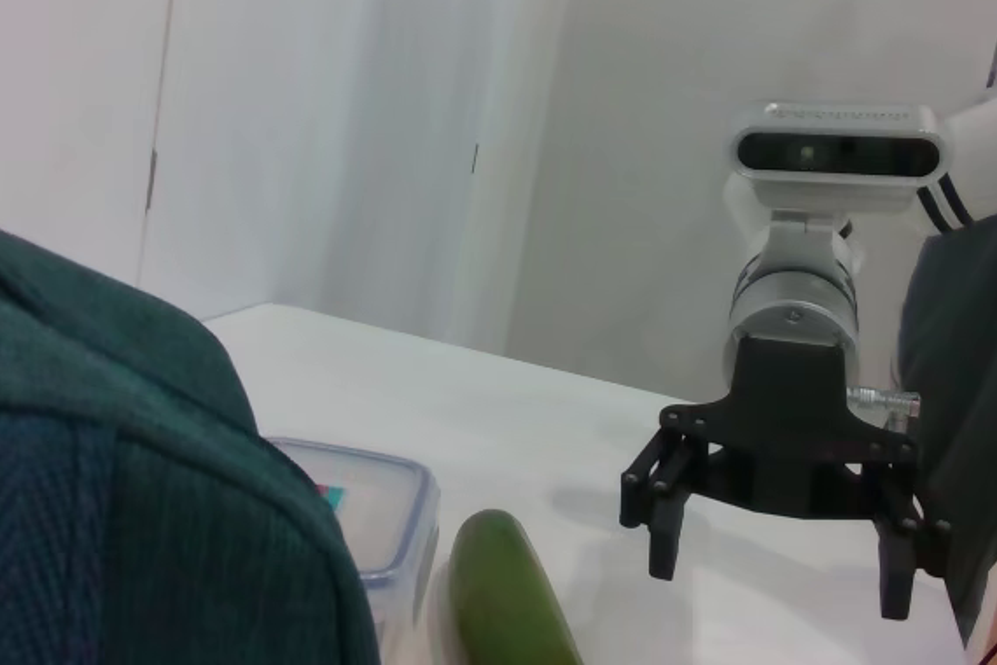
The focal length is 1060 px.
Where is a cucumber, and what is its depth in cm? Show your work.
Position in the image: (509, 622)
Opposite edges: (453, 620), (549, 580)
Size in pixels = sqrt((549 - 453)^2 + (620 - 580)^2) = 104 px
Physical size: about 4.7 cm
Depth = focal length * physical size / size in pixels = 1060 * 4.7 / 104 = 47.9 cm
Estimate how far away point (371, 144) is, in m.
1.155
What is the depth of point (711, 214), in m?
1.834
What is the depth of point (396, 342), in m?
0.954
